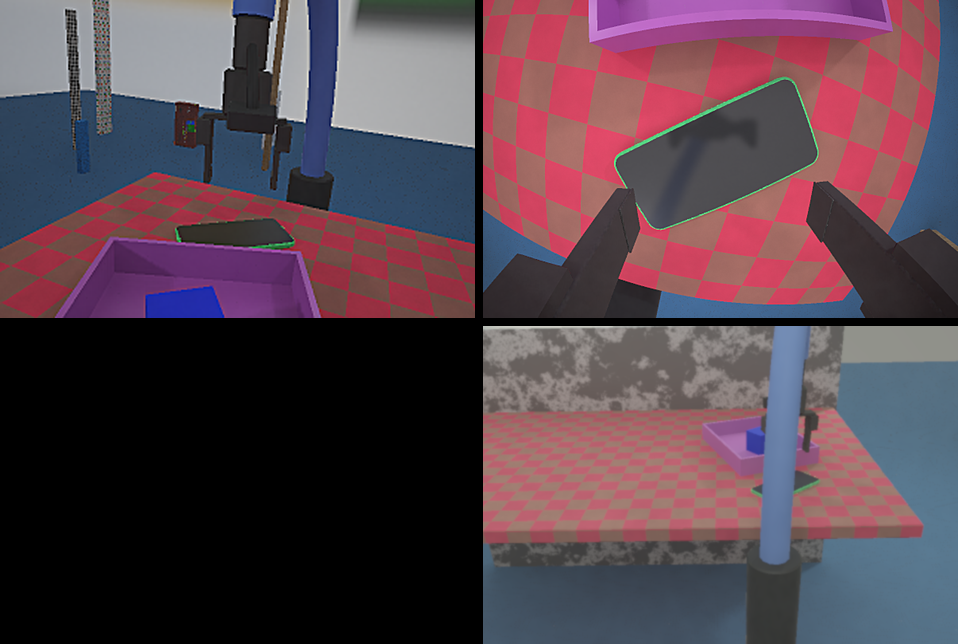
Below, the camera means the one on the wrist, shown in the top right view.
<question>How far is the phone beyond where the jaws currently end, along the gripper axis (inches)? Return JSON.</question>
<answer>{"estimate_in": 2.9}</answer>
